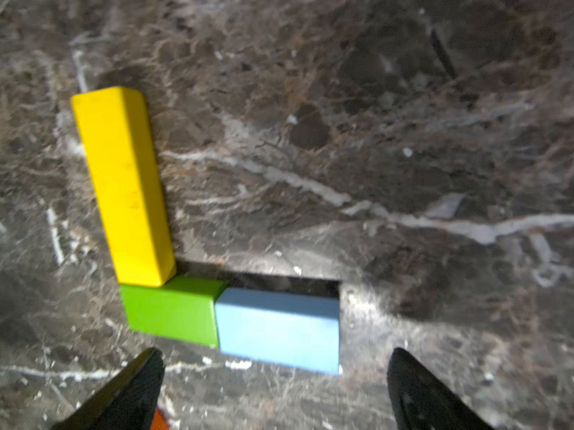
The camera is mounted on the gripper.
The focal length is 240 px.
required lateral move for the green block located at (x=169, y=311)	left
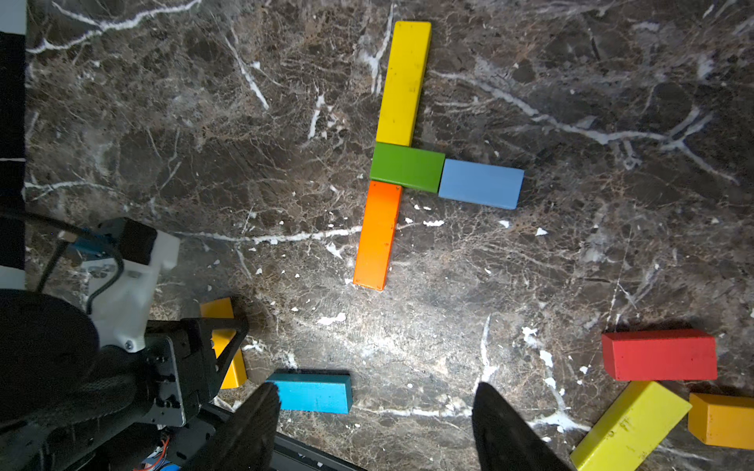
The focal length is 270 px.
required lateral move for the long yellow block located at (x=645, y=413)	right
